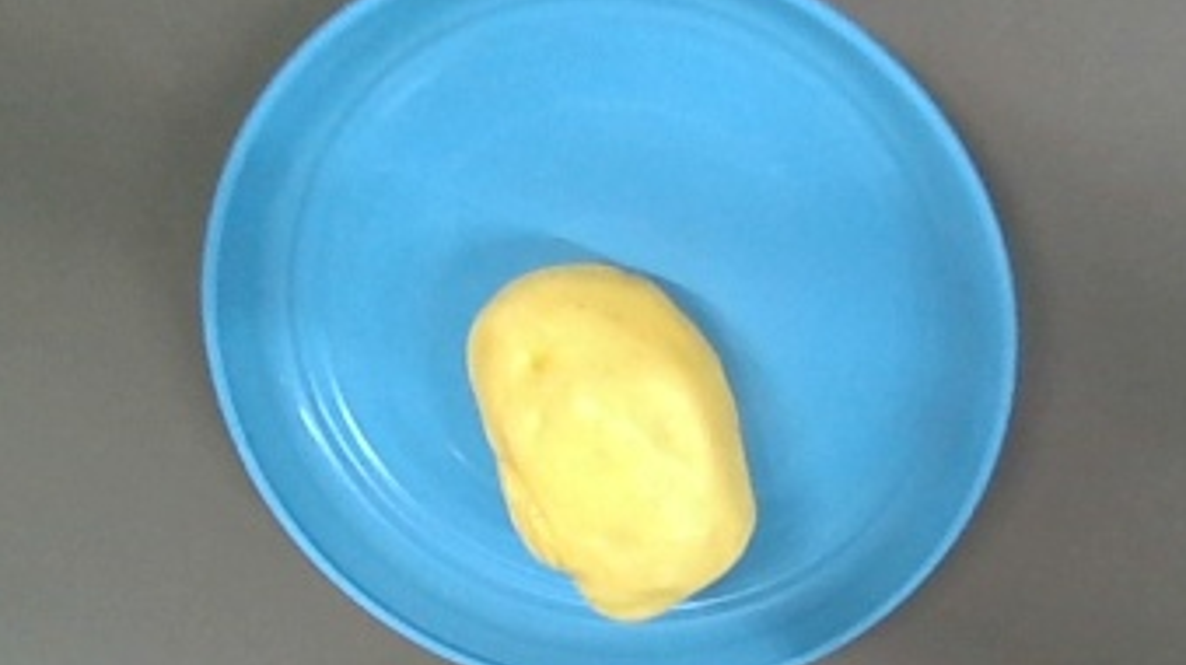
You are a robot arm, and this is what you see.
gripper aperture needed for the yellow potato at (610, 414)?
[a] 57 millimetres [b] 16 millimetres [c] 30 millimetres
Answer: [a]
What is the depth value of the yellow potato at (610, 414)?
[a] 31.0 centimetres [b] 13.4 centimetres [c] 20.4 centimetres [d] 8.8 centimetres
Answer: [a]
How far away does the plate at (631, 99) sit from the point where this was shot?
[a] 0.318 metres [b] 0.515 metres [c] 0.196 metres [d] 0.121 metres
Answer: [a]
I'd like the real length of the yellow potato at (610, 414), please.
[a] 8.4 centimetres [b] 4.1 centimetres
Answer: [a]
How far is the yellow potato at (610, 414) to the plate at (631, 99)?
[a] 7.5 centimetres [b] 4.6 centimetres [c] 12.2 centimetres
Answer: [a]
